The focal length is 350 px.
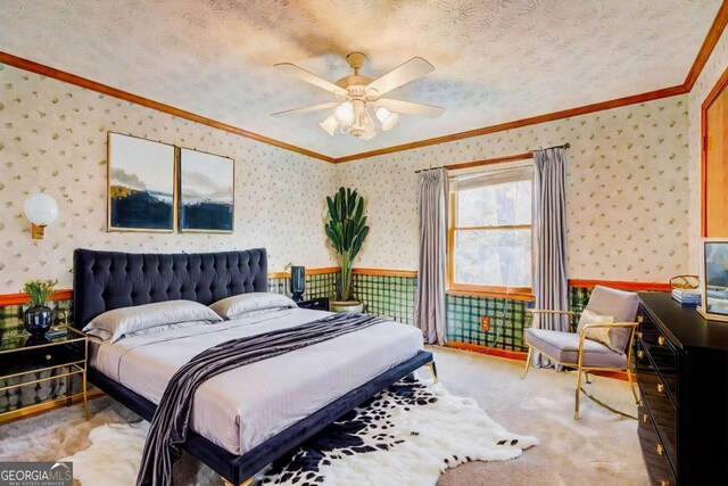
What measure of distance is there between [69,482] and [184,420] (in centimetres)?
75

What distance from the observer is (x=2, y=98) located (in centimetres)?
269

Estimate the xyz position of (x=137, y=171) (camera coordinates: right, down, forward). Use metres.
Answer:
(-2.25, -0.71, 3.45)

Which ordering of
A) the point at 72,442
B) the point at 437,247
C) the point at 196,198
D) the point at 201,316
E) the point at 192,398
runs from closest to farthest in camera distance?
the point at 192,398, the point at 72,442, the point at 201,316, the point at 196,198, the point at 437,247

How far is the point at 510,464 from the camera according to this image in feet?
7.06

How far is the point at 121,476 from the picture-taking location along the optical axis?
1.99 meters

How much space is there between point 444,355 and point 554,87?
3.10m

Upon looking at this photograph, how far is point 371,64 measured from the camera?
277 cm

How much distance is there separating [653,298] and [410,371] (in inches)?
72.1

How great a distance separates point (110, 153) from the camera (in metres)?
3.26

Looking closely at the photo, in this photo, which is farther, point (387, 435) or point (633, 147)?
point (633, 147)

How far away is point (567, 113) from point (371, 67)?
235cm

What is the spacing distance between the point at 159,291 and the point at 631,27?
4.44 m

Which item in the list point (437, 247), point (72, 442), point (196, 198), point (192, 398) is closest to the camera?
point (192, 398)

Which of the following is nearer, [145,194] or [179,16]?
[179,16]

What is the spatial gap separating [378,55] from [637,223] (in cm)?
299

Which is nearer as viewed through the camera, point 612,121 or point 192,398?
point 192,398

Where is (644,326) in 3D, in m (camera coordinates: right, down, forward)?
(1.70, 0.50, 2.11)

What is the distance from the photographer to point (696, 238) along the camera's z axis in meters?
2.95

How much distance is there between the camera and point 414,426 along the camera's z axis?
2518 millimetres

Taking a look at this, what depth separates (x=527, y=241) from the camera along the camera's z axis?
419 centimetres

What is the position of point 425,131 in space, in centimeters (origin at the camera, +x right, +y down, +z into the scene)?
(80, -144, 449)

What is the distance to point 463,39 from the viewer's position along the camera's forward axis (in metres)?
2.46
